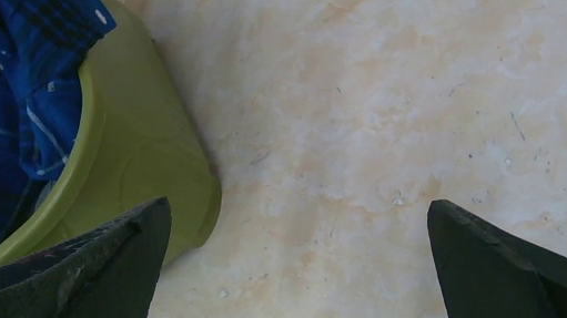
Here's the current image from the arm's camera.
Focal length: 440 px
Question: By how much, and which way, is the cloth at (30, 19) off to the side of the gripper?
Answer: 17.0 centimetres to the left

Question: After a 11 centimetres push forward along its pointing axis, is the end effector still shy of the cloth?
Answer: yes

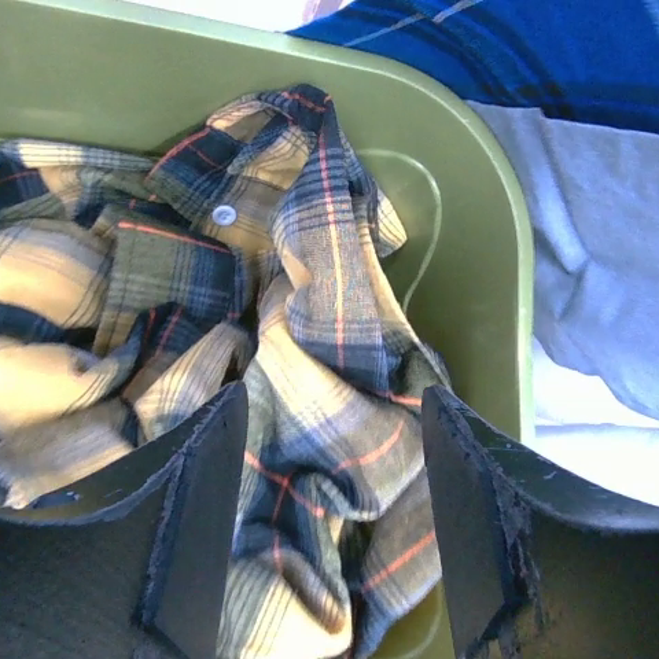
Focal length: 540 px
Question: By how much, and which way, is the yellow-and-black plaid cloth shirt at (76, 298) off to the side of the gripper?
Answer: 10.8 centimetres to the left

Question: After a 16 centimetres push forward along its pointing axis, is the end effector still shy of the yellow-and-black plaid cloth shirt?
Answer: no

